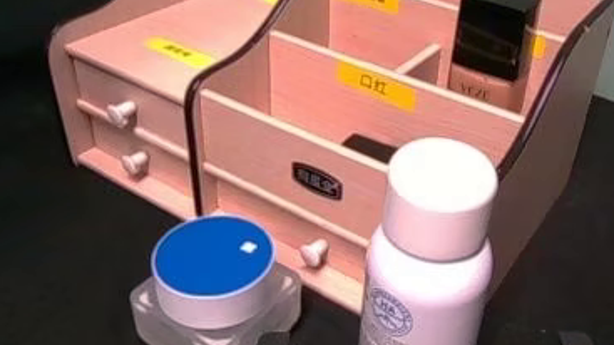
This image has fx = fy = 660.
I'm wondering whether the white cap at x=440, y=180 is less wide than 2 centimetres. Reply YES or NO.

NO

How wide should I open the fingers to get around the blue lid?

Around 5.3 centimetres across.

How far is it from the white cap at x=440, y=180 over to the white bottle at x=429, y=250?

Looks like 2.2 centimetres.

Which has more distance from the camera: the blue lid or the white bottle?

It would be the blue lid.

